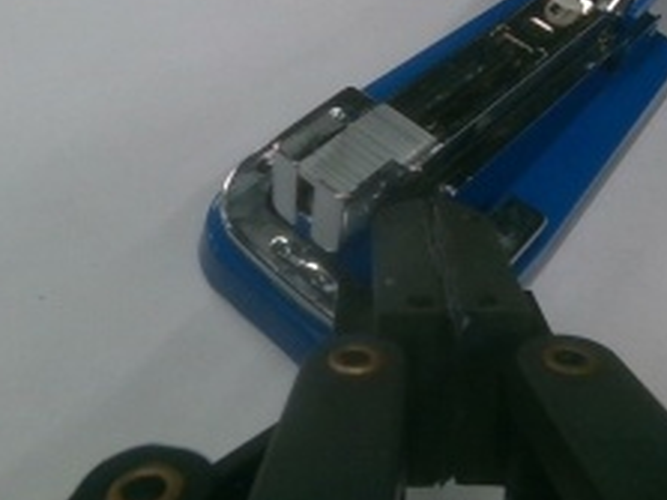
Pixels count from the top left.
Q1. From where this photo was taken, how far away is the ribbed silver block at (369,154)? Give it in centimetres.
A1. ~10.0 cm.

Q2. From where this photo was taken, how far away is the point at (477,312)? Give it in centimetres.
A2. ~7.5 cm.

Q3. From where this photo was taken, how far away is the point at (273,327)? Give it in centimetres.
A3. ~12.3 cm.

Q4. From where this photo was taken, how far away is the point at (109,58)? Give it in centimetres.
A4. ~16.8 cm.

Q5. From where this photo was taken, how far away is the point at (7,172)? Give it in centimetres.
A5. ~14.6 cm.

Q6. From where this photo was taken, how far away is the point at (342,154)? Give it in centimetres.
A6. ~10.3 cm.

